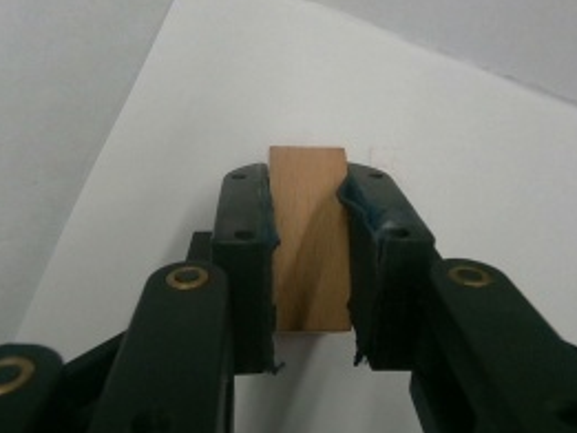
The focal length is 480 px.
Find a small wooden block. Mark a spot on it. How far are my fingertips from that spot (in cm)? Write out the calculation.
Where the fingertips would meet: at (300, 218), depth: about 10.8 cm
Small wooden block: at (306, 166), depth: about 10.4 cm
Ahead = object depth - fingertip depth = 10.4 - 10.8 = -0.4 cm
Right of the fingertips: about 0.1 cm
Down from the fingertips: about -1.1 cm
Straight-line distance = sqrt(ahead^2 + right^2 + down^2) = sqrt((-0.4)^2 + 0.1^2 + (-1.1)^2) = 1.2 cm
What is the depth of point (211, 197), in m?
0.113
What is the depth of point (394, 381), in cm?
10.9
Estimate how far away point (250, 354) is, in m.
0.085
